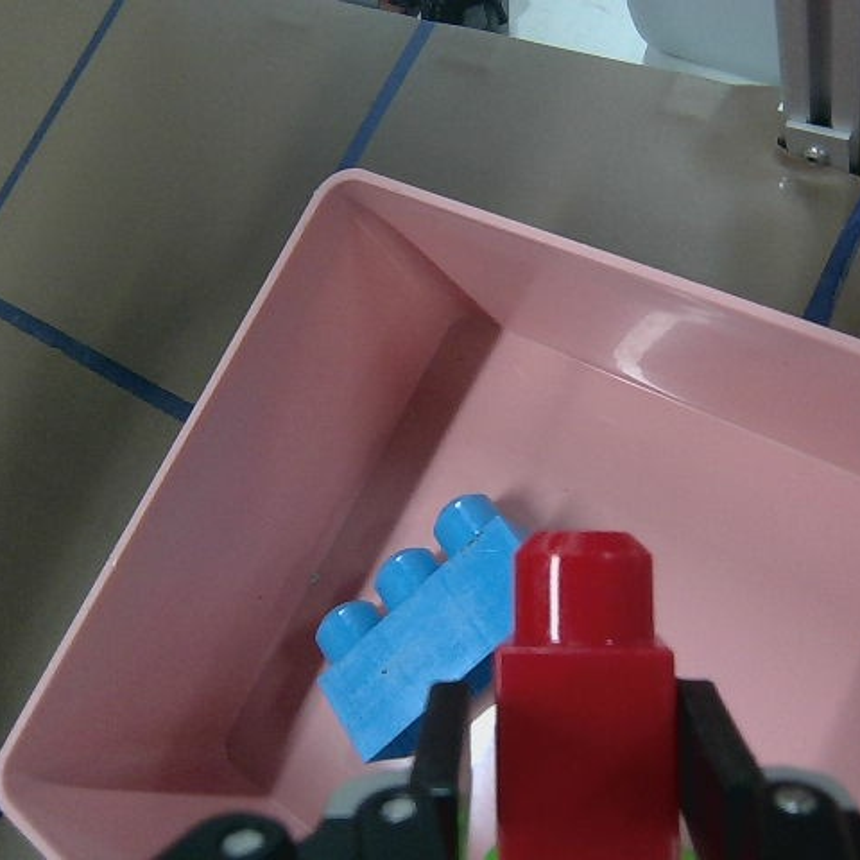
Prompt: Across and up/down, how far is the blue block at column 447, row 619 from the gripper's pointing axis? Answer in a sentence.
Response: Aligning the claw with the blue block at column 447, row 619 in the gripper frame takes 3.5 cm left and 2.7 cm down.

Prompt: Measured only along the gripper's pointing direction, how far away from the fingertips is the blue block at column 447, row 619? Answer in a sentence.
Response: Measured along the approach axis, the fingertips are short of the blue block at column 447, row 619 by 14.2 cm.

